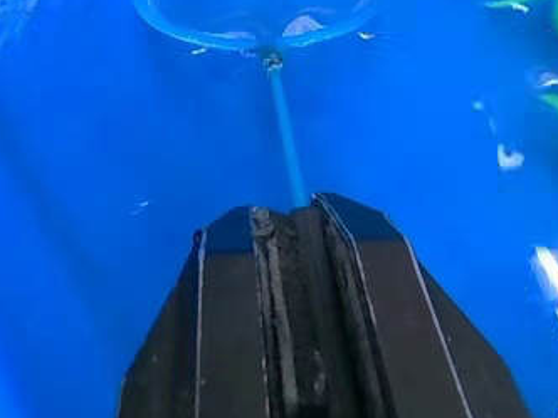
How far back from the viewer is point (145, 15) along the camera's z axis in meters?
0.181

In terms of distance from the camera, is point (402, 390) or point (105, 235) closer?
point (402, 390)

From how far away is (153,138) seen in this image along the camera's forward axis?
0.166 meters

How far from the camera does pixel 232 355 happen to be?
62 millimetres

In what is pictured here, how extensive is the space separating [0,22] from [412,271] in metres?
0.169

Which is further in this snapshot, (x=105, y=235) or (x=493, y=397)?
(x=105, y=235)

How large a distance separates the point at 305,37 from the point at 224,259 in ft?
0.359

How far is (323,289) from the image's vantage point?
0.072 meters

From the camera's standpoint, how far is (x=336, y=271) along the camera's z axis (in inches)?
2.87

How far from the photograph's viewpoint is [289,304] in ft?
0.230

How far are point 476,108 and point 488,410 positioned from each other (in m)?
0.111

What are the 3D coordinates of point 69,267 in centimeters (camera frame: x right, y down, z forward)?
(-4.9, 1.4, 15.4)

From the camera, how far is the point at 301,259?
75 millimetres

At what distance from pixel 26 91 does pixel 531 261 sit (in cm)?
13.6

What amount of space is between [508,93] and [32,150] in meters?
0.119

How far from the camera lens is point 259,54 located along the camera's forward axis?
169mm

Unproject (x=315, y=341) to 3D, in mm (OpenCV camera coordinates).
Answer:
(4, 13, 67)

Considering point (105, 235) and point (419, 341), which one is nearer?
point (419, 341)

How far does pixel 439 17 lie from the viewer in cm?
16.7

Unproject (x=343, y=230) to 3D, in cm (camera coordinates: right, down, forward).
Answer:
(0.7, 0.2, 7.5)
